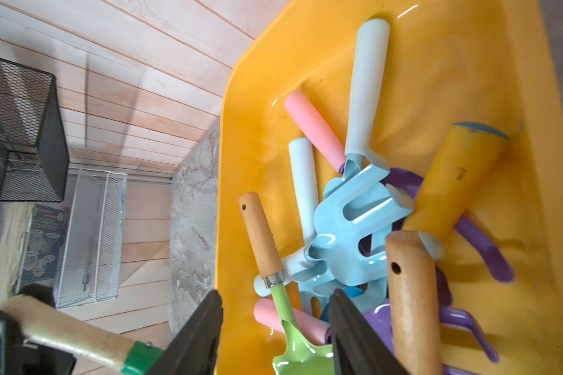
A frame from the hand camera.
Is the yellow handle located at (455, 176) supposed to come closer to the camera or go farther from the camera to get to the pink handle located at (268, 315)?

farther

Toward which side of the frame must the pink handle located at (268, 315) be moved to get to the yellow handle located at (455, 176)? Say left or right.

right

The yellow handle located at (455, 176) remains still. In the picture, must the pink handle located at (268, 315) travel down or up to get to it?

up

